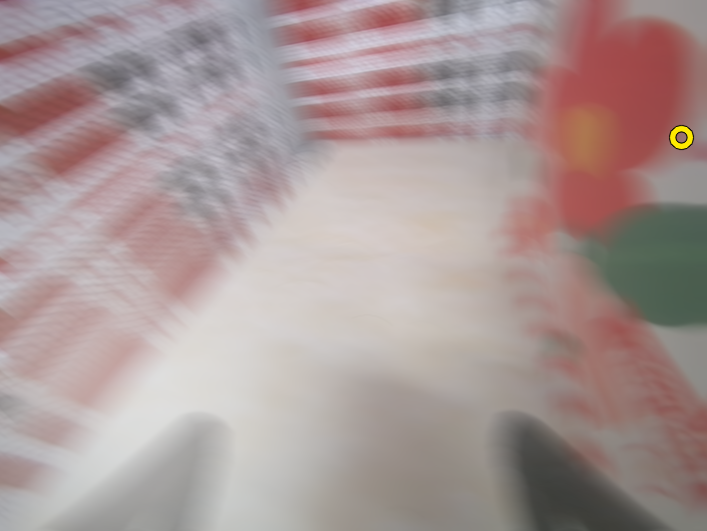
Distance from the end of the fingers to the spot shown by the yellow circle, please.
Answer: 0.125 m
